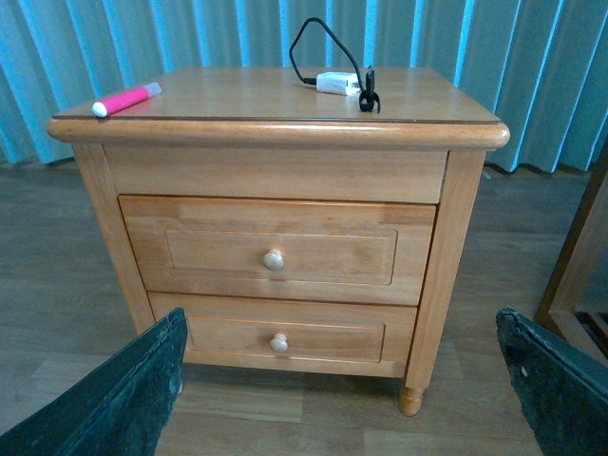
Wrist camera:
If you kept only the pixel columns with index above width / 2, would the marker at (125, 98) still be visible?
No

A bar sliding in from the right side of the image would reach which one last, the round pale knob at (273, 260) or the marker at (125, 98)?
The marker

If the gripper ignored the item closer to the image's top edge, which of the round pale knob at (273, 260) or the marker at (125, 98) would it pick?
The round pale knob

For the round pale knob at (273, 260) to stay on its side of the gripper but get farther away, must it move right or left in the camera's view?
Left

